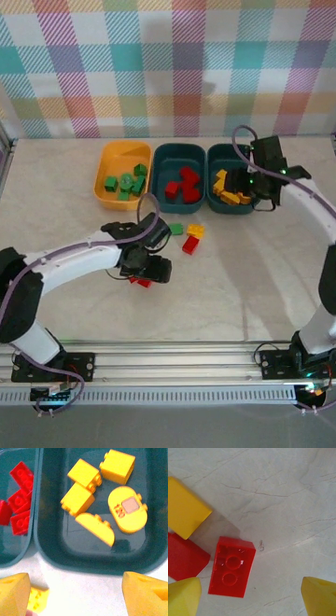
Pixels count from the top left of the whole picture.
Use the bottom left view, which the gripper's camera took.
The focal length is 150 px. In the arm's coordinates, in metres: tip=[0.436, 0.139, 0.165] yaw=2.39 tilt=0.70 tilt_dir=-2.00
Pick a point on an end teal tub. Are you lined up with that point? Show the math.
End teal tub: at (164, 474)
Going straight down, the gripper lands at: (95, 567)
Offset right in the picture ≈ 0.085 m
Offset up in the picture ≈ 0.105 m
Picture right, in the arm's axes = (cos(yaw), sin(yaw)) = (cos(2.39), sin(2.39)) = (-0.731, 0.683)
Picture up, in the arm's axes = (-sin(yaw), cos(yaw)) = (-0.683, -0.731)
Move = offset right × picture right + offset up × picture up = 0.085 × (-0.731, 0.683) + 0.105 × (-0.683, -0.731) = (-0.134, -0.019) m
Target = tip + move = (0.436, 0.139) + (-0.134, -0.019) = (0.302, 0.120) m
Distance to move = √((-0.134)² + (-0.019)²) = 0.135 m
Lined up (within 0.02 m)? 0.135 ≥ 0.02, so no
